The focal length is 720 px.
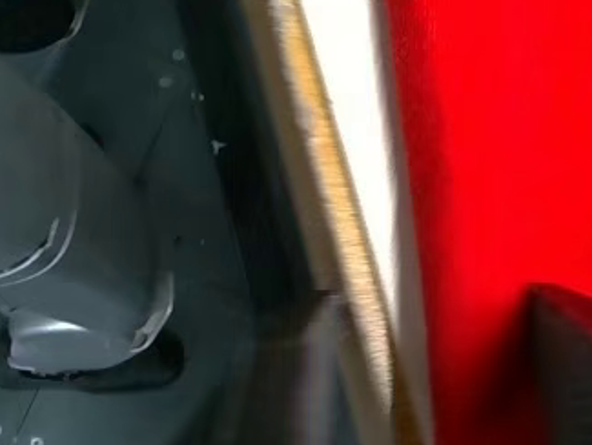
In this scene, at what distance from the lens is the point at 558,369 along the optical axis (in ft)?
0.26

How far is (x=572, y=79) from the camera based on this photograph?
4.07 inches

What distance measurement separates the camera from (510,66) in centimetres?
10.2

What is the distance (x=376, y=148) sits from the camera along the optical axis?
10.3 centimetres

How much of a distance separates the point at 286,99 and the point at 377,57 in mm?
17

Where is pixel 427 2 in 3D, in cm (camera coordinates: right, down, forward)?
(1.9, -3.2, 10.3)

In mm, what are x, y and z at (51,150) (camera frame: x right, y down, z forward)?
(-103, -31, 325)

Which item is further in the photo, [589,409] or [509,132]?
[509,132]

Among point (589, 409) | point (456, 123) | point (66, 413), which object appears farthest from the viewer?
point (66, 413)

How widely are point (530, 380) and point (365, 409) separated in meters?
0.02

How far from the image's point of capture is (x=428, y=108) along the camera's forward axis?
0.10 meters

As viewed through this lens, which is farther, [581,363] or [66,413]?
[66,413]

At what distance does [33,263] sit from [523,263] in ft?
0.93

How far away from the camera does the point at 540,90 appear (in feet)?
0.33

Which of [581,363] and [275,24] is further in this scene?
[275,24]

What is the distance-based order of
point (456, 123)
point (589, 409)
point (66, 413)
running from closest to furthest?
point (589, 409), point (456, 123), point (66, 413)

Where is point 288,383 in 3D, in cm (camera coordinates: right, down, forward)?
(-0.1, 1.7, 7.5)

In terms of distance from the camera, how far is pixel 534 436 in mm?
89

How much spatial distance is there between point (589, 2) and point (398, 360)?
0.06m

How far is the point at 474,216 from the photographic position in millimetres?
96

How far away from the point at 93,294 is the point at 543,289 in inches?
13.78

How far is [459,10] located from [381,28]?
0.46 inches

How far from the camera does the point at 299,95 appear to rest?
10.8 cm
